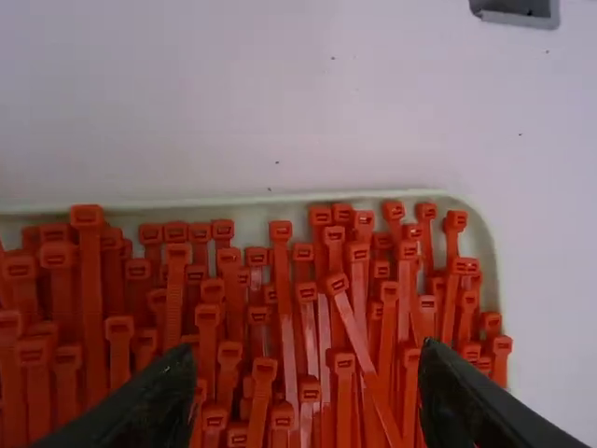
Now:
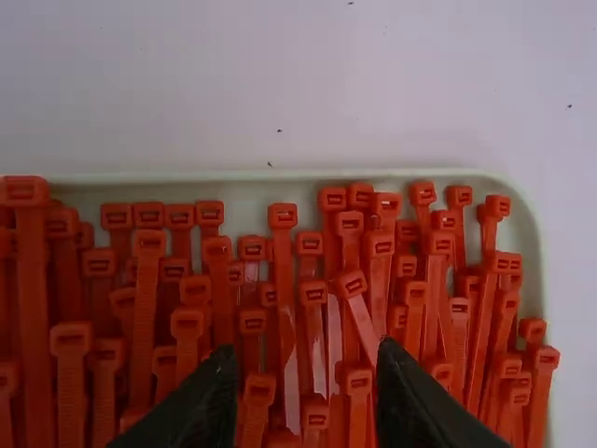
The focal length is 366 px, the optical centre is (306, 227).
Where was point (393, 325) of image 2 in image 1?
[371, 317]
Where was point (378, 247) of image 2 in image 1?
[356, 254]
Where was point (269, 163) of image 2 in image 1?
[269, 189]
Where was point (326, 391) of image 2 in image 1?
[318, 371]
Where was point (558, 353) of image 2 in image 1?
[511, 340]
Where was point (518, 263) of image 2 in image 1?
[475, 266]
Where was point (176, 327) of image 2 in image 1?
[198, 319]
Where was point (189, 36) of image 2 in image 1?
[205, 91]
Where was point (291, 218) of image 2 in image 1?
[287, 232]
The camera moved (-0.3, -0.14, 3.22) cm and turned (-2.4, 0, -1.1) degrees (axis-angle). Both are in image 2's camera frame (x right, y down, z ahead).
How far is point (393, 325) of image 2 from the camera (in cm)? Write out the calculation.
Match in image 1: (371, 317)
Lens distortion: small
With the camera's turn undone = (371, 317) rotated by (2.4, 0, 1.1) degrees = (369, 302)
Shift in x = 369 - 393 = -24 px
Pixels from centre = 369 - 306 = 63 px
Depth = (focal length * move right - pixels from centre * move ahead) / shift = (366 * (-0.3) - 63 * 3.22) / (-24) = (-109.8 - 202.86) / (-24) = -312.66 / (-24) = 13.0 cm
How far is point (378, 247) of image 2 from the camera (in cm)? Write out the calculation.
Match in image 1: (356, 254)
Lens distortion: small
With the camera's turn undone = (356, 254) rotated by (2.4, 0, 1.1) degrees = (356, 240)
Shift in x = 356 - 378 = -22 px
Pixels from centre = 356 - 306 = 50 px
Depth = (focal length * move right - pixels from centre * move ahead) / shift = (366 * (-0.3) - 50 * 3.22) / (-22) = (-109.8 - 161) / (-22) = -270.8 / (-22) = 12.3 cm
